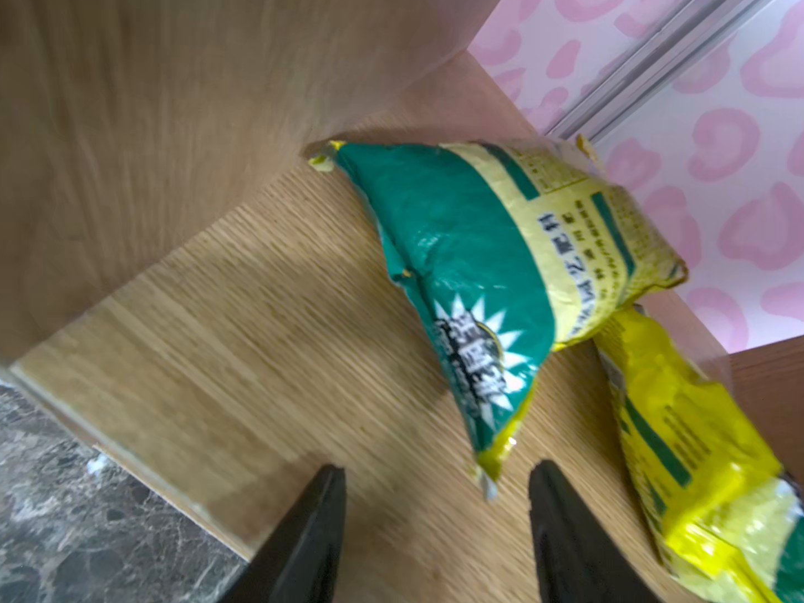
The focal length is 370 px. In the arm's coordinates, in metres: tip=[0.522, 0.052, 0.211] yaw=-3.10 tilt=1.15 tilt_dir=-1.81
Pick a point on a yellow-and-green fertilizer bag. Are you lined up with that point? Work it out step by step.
Yellow-and-green fertilizer bag: pixel (520, 247)
Spot straight below the gripper: (397, 494)
Gap right in the picture ≈ 0.011 m
Gap up in the picture ≈ 0.059 m
Picture right, in the arm's axes = (cos(yaw), sin(yaw)) = (cos(-3.10), sin(-3.10)) = (-0.999, -0.042)
Picture up, in the arm's axes = (-sin(yaw), cos(yaw)) = (0.042, -0.999)
Move = gap right × picture right + gap up × picture up = 0.011 × (-0.999, -0.042) + 0.059 × (0.042, -0.999) = (-0.009, -0.059) m
Goal = tip + move = (0.522, 0.052) + (-0.009, -0.059) = (0.513, -0.007) m
Length of the move = √((-0.009)² + (-0.059)²) = 0.060 m
Lined up (within 0.02 m)? 0.060 ≥ 0.02, so no
